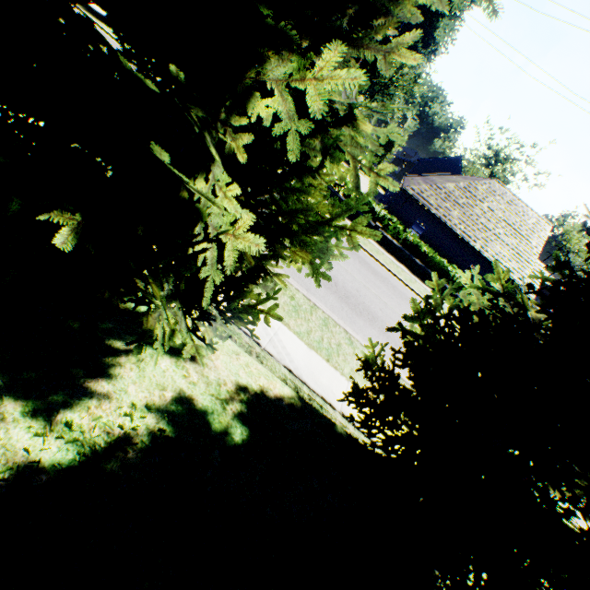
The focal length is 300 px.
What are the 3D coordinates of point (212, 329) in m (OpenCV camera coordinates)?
(-1.20, 0.50, 4.28)

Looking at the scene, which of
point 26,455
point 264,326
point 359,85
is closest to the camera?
point 26,455

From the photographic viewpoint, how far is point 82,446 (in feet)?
9.44

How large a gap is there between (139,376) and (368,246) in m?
15.9

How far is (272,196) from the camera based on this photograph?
2.83 metres

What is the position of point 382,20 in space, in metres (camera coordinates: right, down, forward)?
(0.80, -2.51, 2.71)

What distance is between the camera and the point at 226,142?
104 inches

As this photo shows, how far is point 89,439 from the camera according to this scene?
2957 millimetres

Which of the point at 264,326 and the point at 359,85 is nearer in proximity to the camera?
the point at 359,85

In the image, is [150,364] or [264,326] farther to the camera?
[264,326]

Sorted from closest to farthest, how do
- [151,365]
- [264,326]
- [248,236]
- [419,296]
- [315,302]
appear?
[248,236] → [151,365] → [264,326] → [315,302] → [419,296]

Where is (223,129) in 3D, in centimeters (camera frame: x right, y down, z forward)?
(-64, -149, 265)

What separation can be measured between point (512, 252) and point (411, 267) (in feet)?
26.5

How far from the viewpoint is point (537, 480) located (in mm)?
3711

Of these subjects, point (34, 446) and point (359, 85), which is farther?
point (359, 85)

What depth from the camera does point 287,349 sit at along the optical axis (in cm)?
702

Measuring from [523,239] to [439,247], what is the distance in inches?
254

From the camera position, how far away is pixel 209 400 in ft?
13.1

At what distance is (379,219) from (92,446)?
2000 cm

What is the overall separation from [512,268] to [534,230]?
14.8ft

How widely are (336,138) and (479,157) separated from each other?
269ft

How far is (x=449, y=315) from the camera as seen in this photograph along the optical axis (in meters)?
3.87

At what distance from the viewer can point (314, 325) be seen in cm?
841
